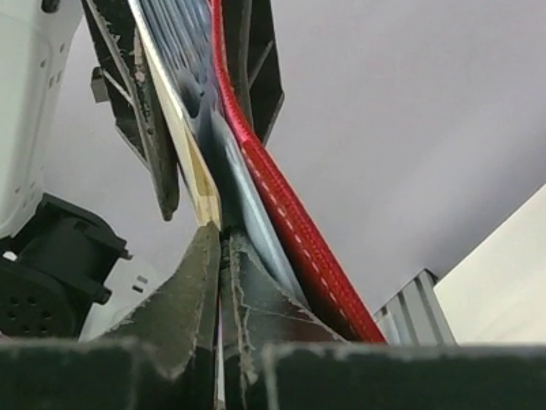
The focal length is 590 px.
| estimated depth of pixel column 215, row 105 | 148 millimeters |
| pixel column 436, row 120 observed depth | 687 millimeters |
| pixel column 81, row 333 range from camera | 394 millimeters |
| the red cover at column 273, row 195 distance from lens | 136 millimeters |
